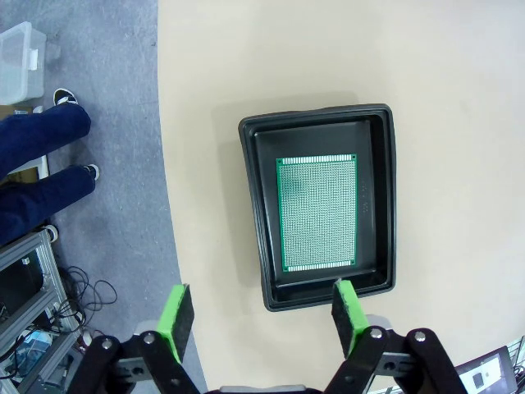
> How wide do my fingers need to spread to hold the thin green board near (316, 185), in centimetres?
About 7.8 cm.
